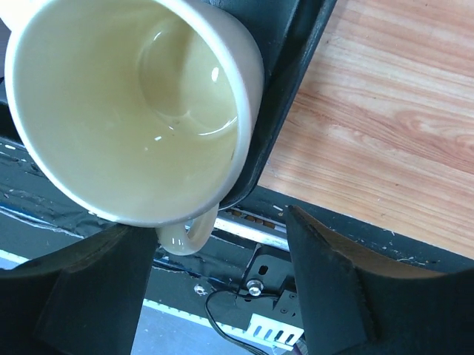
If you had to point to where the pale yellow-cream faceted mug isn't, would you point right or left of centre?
Right

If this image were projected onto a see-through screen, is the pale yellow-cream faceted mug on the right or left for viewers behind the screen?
Right

